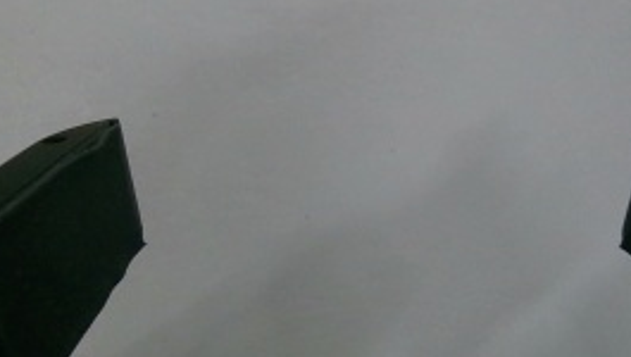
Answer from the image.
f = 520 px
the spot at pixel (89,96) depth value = 16.1 cm
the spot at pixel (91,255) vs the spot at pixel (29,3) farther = the spot at pixel (29,3)
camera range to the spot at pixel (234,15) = 17.2 cm
